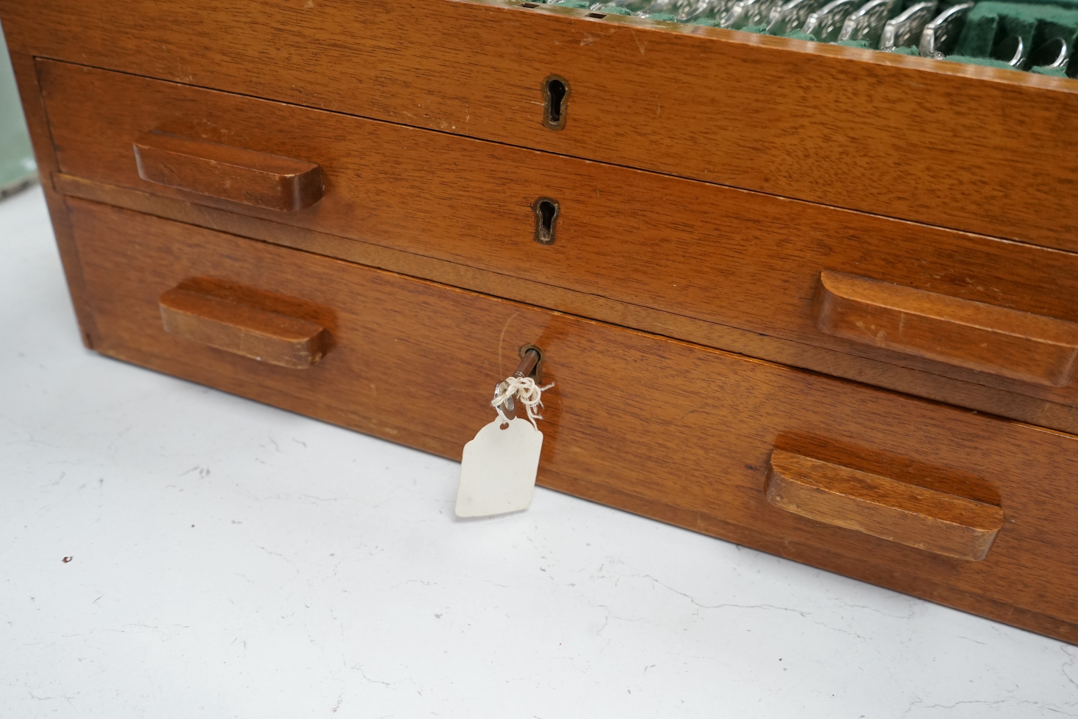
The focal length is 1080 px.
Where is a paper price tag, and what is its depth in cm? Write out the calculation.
Location: (499, 469)
Opposite edges: (472, 515), (526, 419)
Apparent size = sqrt((526 - 472)**2 + (515 - 419)**2) = 110 px
Physical size ~ 3.8 cm
Depth = focal length * physical size / apparent size = 1080 * 3.8 / 110 = 37.3 cm
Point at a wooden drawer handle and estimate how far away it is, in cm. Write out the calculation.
Location: (883, 505)
Opposite edges: (769, 475), (995, 536)
Apparent size = sqrt((995 - 769)**2 + (536 - 475)**2) = 234 px
Physical size ~ 7.4 cm
Depth = focal length * physical size / apparent size = 1080 * 7.4 / 234 = 34.2 cm
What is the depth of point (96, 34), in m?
0.380
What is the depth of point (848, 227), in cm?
32.4
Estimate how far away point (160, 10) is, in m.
0.368
